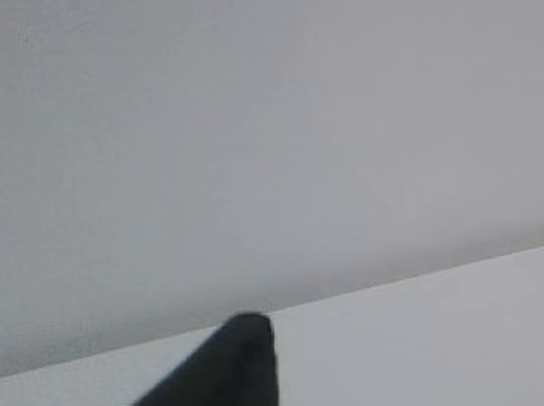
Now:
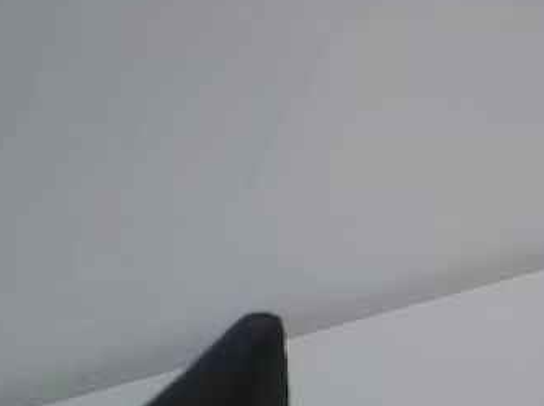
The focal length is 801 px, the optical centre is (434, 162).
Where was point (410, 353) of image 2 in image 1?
[409, 325]
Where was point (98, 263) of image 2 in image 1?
[95, 225]
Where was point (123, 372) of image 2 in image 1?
[117, 338]
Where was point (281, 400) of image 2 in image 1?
on the gripper
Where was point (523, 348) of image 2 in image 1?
[524, 323]
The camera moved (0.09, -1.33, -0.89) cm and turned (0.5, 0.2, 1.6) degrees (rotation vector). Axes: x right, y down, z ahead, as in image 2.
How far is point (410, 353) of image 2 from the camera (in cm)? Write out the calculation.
Same point in image 1: (409, 325)
Lens distortion: small
Without the rotation = (409, 325) rotated by (-0.5, -0.2, -1.6) degrees = (411, 333)
Disparity in y = 333 - 353 = -20 px
Pixels from centre = 333 - 162 = 171 px
Depth = (focal length * move down - pixels from centre * move ahead) / disparity = (801 * (-1.33) - 171 * (-0.89)) / (-20) = (-1065.33 - (-152.19)) / (-20) = -913.14 / (-20) = 45.7 cm
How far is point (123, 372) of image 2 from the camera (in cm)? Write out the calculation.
Same point in image 1: (117, 338)
Lens distortion: small
Without the rotation = (117, 338) rotated by (-0.5, -0.2, -1.6) degrees = (118, 354)
Disparity in y = 354 - 372 = -18 px
Pixels from centre = 354 - 162 = 192 px
Depth = (focal length * move down - pixels from centre * move ahead) / disparity = (801 * (-1.33) - 192 * (-0.89)) / (-18) = (-1065.33 - (-170.88)) / (-18) = -894.45 / (-18) = 49.7 cm
